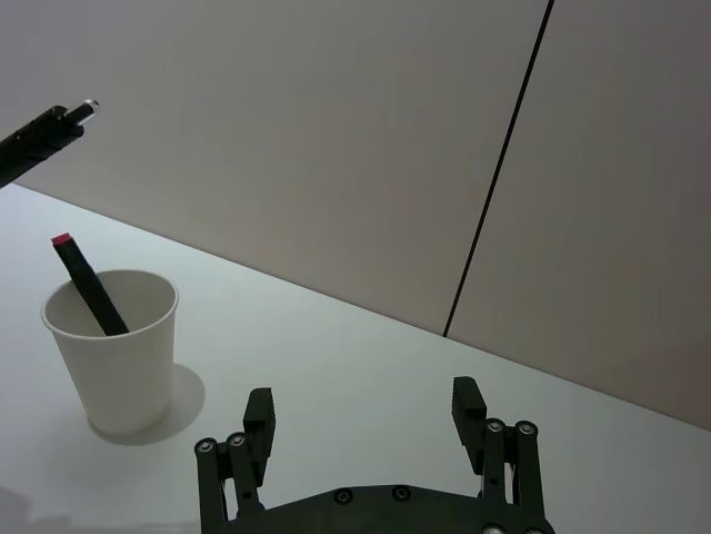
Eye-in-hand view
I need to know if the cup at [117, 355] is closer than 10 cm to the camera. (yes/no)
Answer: no
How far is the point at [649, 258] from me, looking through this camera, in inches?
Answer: 16 in
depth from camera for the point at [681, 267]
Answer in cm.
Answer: 40 cm
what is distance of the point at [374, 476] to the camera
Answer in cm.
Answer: 37 cm
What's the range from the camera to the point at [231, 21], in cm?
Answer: 45 cm
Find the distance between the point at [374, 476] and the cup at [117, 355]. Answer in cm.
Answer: 23 cm
